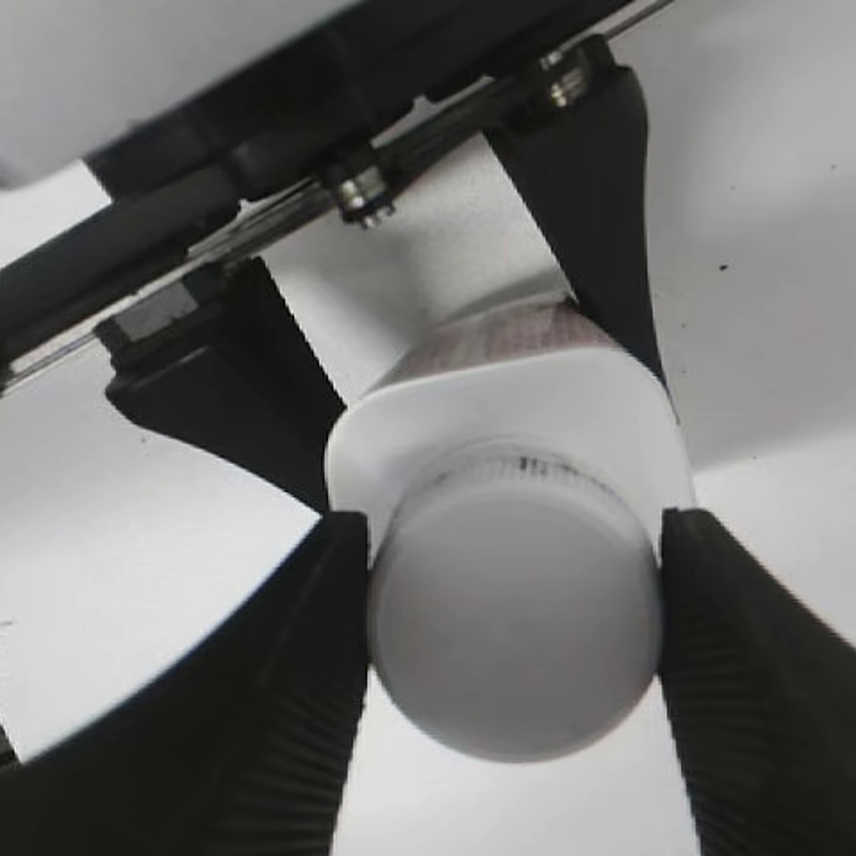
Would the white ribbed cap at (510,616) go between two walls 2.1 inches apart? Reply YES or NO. YES
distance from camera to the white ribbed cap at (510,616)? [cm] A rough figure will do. about 10 centimetres
